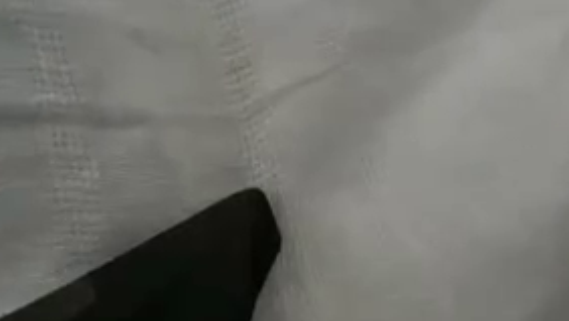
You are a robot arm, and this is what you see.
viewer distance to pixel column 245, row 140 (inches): 5
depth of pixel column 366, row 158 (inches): 5
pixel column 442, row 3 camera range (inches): 5
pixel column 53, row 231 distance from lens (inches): 4
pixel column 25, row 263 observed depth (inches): 4
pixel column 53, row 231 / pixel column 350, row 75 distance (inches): 2
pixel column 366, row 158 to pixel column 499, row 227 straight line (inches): 1
